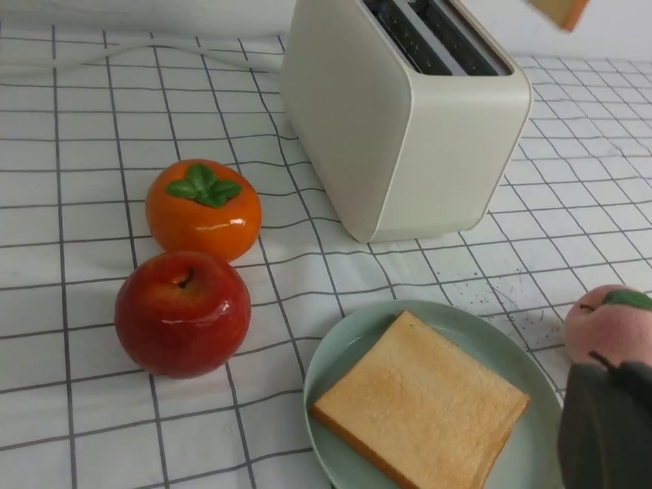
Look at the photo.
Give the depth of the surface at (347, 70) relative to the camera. The depth of the surface at (347, 70) is 0.467 meters.
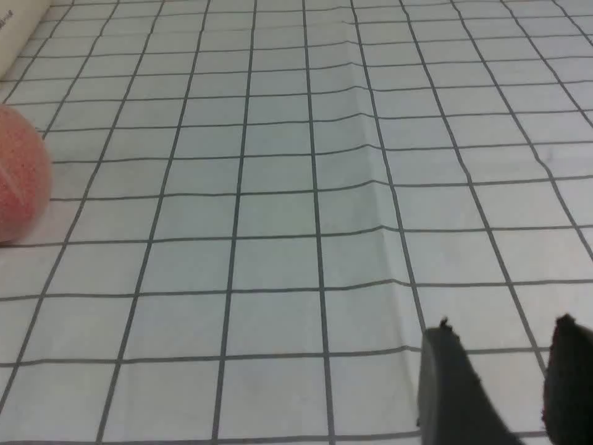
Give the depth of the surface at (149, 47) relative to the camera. The depth of the surface at (149, 47) is 0.499 meters.
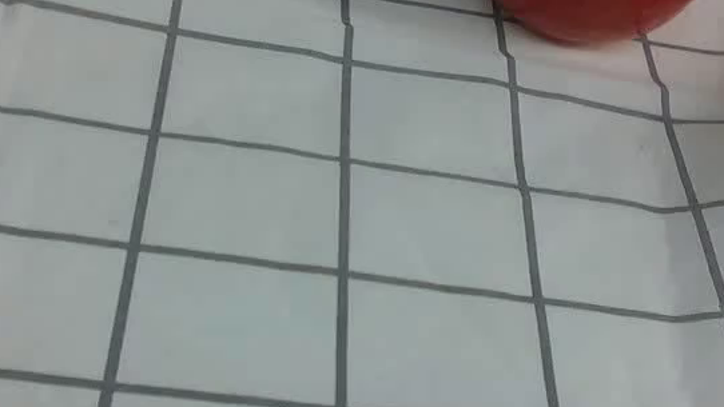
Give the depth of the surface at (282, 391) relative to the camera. The depth of the surface at (282, 391) is 0.245 meters.
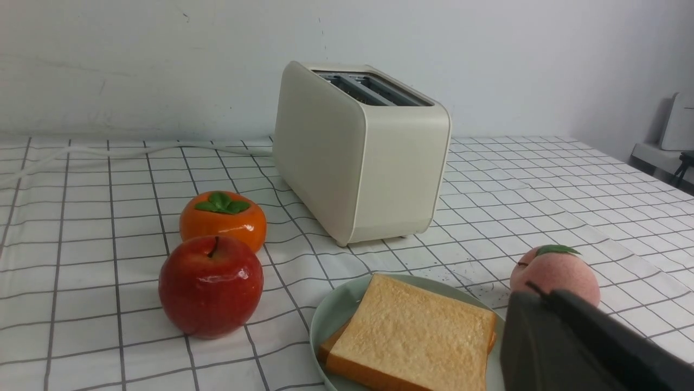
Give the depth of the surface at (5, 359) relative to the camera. The depth of the surface at (5, 359) is 0.337 meters.
